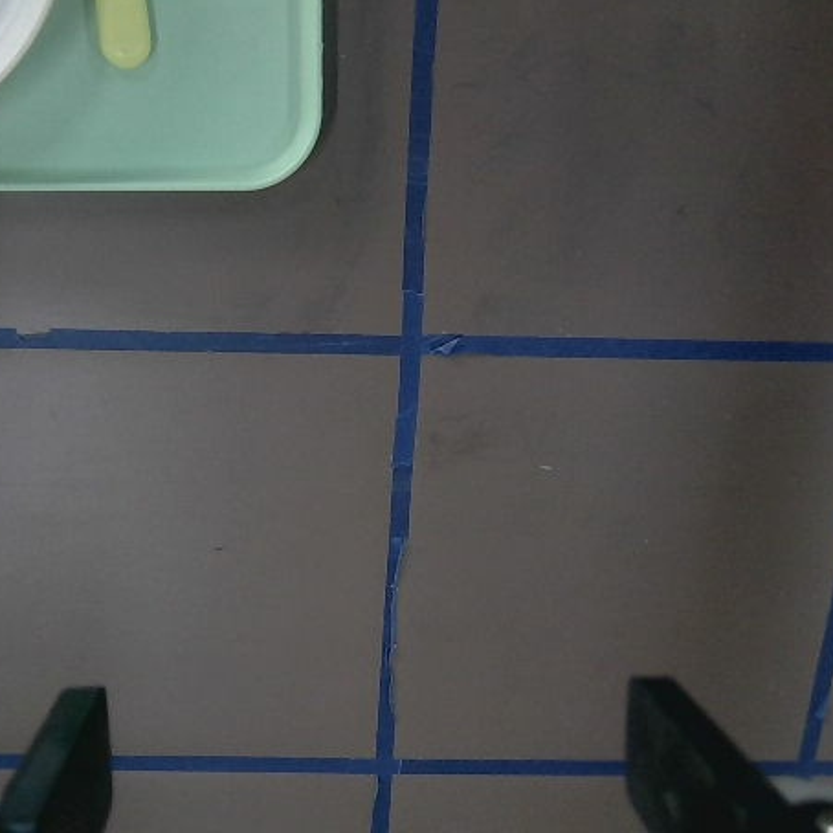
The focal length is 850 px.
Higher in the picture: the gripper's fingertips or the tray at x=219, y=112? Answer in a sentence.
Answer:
The tray at x=219, y=112 is higher in the picture.
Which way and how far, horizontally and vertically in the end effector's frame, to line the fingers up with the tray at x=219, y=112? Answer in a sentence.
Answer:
Aligning the claw with the tray at x=219, y=112 in the gripper's own frame takes 5.0 centimeters to the left and 16.0 centimeters up.
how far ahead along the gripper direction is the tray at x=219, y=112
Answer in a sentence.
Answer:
Along where the gripper points, the separation between its tips and the tray at x=219, y=112 is 23.7 centimeters.
